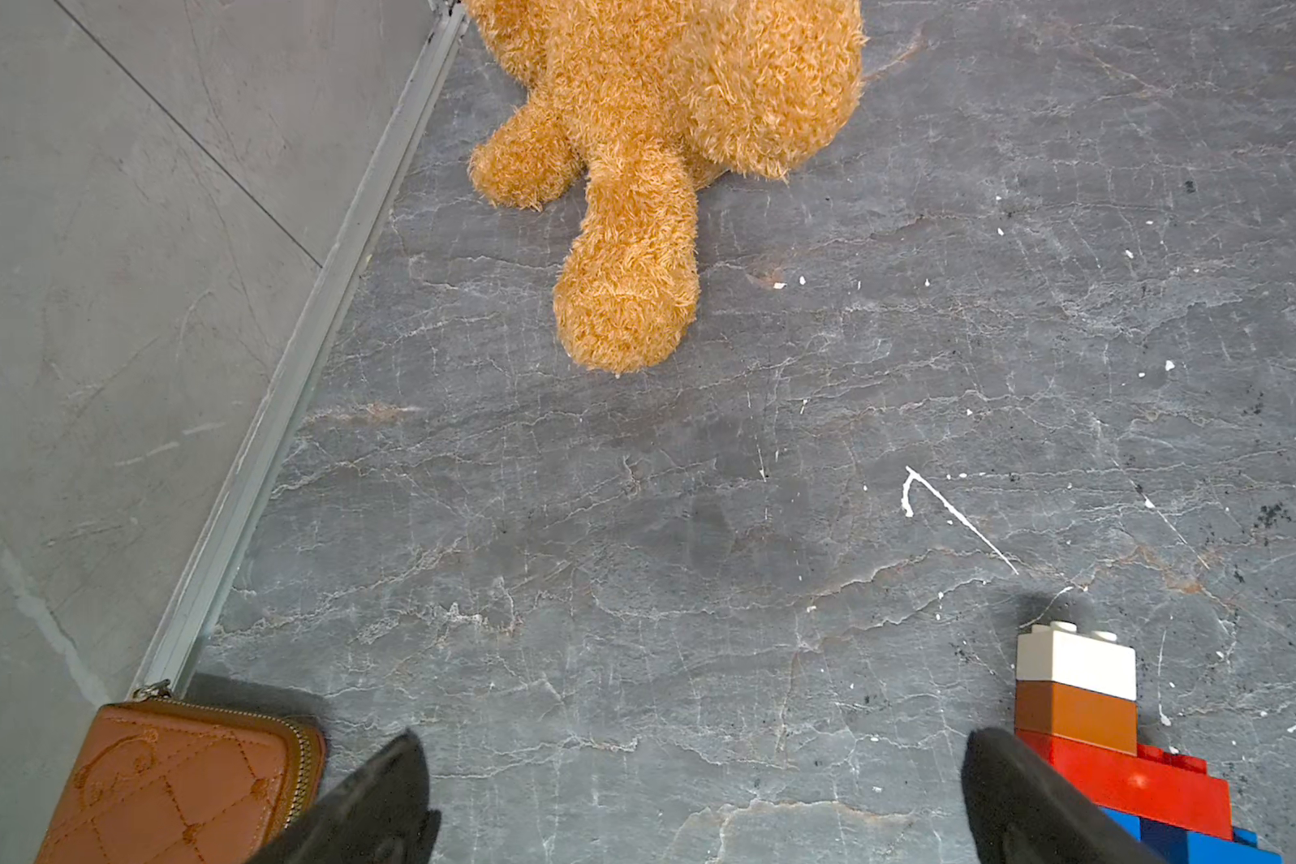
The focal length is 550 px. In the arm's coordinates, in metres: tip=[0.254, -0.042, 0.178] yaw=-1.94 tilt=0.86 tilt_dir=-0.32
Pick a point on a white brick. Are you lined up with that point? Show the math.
White brick: at (1074, 664)
Where the gripper would land, going straight down: (723, 734)
Gap right in the picture ≈ 0.144 m
Gap up in the picture ≈ 0.025 m
Picture right, in the arm's axes = (cos(yaw), sin(yaw)) = (cos(-1.94), sin(-1.94)) = (-0.361, -0.933)
Picture up, in the arm's axes = (-sin(yaw), cos(yaw)) = (0.933, -0.361)
Move = gap right × picture right + gap up × picture up = 0.144 × (-0.361, -0.933) + 0.025 × (0.933, -0.361) = (-0.029, -0.143) m
Goal = tip + move = (0.254, -0.042) + (-0.029, -0.143) = (0.225, -0.185) m
Distance to move = √((-0.029)² + (-0.143)²) = 0.146 m
Lined up (within 0.02 m)? 0.146 ≥ 0.02, so no
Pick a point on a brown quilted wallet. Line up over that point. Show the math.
Brown quilted wallet: at (144, 835)
Where the gripper would land, going straight down: (723, 734)
Gap right in the picture ≈ -0.238 m
Gap up in the picture ≈ -0.034 m
Picture right, in the arm's axes = (cos(yaw), sin(yaw)) = (cos(-1.94), sin(-1.94)) = (-0.361, -0.933)
Picture up, in the arm's axes = (-sin(yaw), cos(yaw)) = (0.933, -0.361)
Move = gap right × picture right + gap up × picture up = -0.238 × (-0.361, -0.933) + (-0.034) × (0.933, -0.361) = (0.054, 0.234) m
Goal = tip + move = (0.254, -0.042) + (0.054, 0.234) = (0.308, 0.192) m
Distance to move = √(0.054² + 0.234²) = 0.240 m
Lined up to begin with (within 0.02 m)? 0.240 ≥ 0.02, so no
